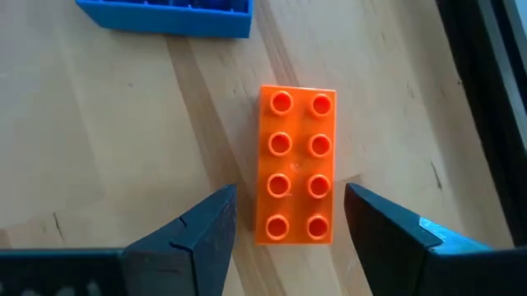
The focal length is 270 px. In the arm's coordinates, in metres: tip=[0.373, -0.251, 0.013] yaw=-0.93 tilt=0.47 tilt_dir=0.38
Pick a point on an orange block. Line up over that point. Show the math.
Orange block: at (298, 164)
Going straight down, the gripper lands at: (294, 193)
Gap right in the image ≈ 0.001 m
Gap up in the image ≈ 0.012 m
Image right, in the arm's axes = (cos(yaw), sin(yaw)) = (cos(-0.93), sin(-0.93)) = (0.598, -0.802)
Image up, in the arm's axes = (-sin(yaw), cos(yaw)) = (0.802, 0.598)
Move = gap right * image right + gap up * image up = 0.001 * (0.598, -0.802) + 0.012 * (0.802, 0.598) = (0.010, 0.006) m
Goal = tip + move = (0.373, -0.251) + (0.010, 0.006) = (0.383, -0.245) m
Length of the move = sqrt(0.010^2 + 0.006^2) = 0.012 m
Lined up before moving (within 0.02 m)? 0.012 < 0.02, so yes
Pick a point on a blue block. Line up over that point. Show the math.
Blue block: at (165, 16)
Going straight down, the gripper lands at: (294, 193)
Gap right in the image ≈ -0.053 m
Gap up in the image ≈ 0.071 m
Image right, in the arm's axes = (cos(yaw), sin(yaw)) = (cos(-0.93), sin(-0.93)) = (0.598, -0.802)
Image up, in the arm's axes = (-sin(yaw), cos(yaw)) = (0.802, 0.598)
Move = gap right * image right + gap up * image up = -0.053 * (0.598, -0.802) + 0.071 * (0.802, 0.598) = (0.025, 0.085) m
Goal = tip + move = (0.373, -0.251) + (0.025, 0.085) = (0.398, -0.166) m
Length of the move = sqrt(0.025^2 + 0.085^2) = 0.089 m
Lined up before moving (within 0.02 m)? 0.089 >= 0.02, so no
